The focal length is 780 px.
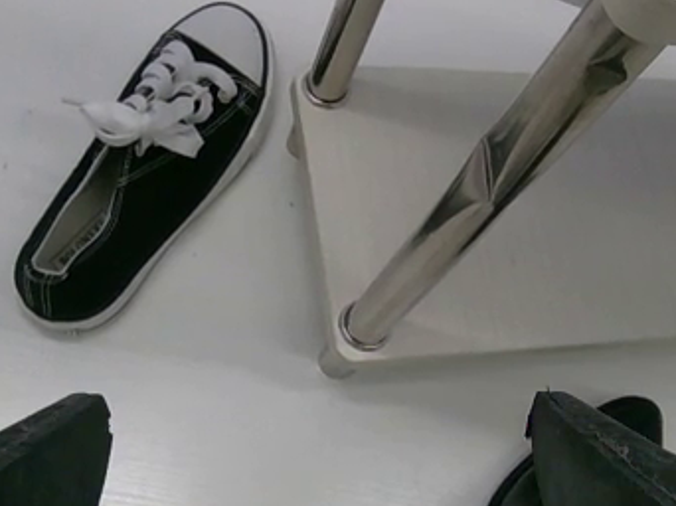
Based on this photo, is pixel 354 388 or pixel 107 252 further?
pixel 354 388

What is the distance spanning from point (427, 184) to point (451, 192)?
180mm

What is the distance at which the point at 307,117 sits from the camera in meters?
0.48

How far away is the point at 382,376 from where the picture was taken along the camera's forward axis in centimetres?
49.5

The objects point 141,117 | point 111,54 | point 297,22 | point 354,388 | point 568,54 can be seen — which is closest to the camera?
point 568,54

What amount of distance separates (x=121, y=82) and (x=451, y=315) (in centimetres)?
27.5

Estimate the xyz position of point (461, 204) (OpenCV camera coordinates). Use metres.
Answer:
(0.048, -0.018, 0.303)

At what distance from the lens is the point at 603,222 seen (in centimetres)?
51.1

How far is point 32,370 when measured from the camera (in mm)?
442

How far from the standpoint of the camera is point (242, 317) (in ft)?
1.60

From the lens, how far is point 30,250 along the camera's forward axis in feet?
1.38

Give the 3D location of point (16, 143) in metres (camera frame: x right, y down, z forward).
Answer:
(-0.204, -0.069, 0.499)

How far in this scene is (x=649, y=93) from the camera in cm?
57.0

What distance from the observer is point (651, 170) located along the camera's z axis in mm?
540

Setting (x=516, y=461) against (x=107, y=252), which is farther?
(x=516, y=461)

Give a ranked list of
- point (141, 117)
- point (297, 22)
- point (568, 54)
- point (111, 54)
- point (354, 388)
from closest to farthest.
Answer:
1. point (568, 54)
2. point (141, 117)
3. point (354, 388)
4. point (111, 54)
5. point (297, 22)

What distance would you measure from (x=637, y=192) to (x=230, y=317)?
11.29 inches

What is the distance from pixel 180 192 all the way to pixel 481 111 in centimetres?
20.5

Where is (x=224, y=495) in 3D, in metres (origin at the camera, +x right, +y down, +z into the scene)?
(-0.066, 0.140, 0.439)

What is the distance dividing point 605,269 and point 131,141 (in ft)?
0.99

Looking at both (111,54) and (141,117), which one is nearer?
(141,117)

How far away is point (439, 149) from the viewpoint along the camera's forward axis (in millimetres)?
501

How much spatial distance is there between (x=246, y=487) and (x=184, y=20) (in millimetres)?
305
